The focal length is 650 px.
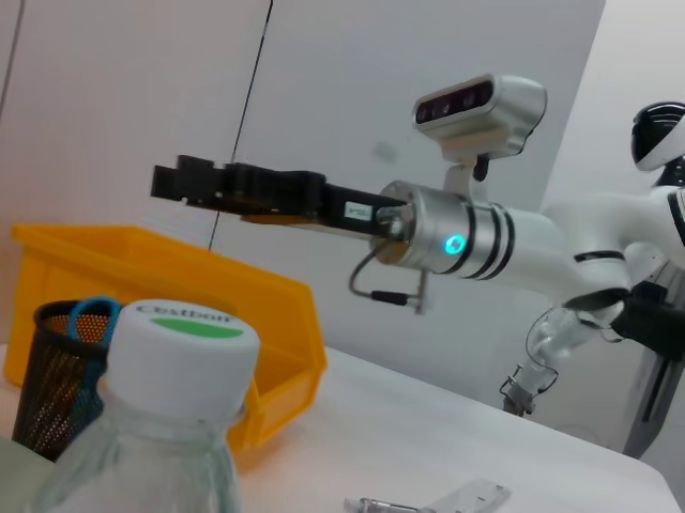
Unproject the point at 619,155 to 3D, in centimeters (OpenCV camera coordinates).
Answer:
(95.8, -35.2, 222.5)

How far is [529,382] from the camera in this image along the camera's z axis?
1.875 meters

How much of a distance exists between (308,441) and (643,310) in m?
1.594

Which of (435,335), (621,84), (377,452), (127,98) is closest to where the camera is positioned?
(377,452)

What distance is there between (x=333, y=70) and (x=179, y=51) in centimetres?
22.0

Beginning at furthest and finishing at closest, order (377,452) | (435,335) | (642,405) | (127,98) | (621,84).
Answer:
1. (621,84)
2. (642,405)
3. (435,335)
4. (127,98)
5. (377,452)

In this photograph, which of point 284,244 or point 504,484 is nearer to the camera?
point 504,484

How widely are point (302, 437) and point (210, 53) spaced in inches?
18.00

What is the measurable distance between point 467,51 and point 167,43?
14.15 inches

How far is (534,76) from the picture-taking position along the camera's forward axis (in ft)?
2.589

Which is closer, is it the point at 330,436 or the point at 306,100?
the point at 330,436

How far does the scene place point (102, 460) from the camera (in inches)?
5.56

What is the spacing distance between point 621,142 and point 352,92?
1681 mm

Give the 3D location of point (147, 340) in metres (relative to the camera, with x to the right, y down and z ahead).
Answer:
(-0.038, 0.016, 0.133)

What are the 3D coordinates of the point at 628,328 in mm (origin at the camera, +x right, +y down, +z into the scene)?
(833, 197, 1871)

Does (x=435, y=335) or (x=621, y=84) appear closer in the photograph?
(x=435, y=335)

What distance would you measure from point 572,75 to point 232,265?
486 millimetres

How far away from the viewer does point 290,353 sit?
0.542 metres

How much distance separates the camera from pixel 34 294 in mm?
472

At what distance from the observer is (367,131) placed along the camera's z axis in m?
0.837

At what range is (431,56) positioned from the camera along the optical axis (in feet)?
2.668

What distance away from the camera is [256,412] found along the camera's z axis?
41.5 cm

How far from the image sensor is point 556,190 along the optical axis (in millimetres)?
2276
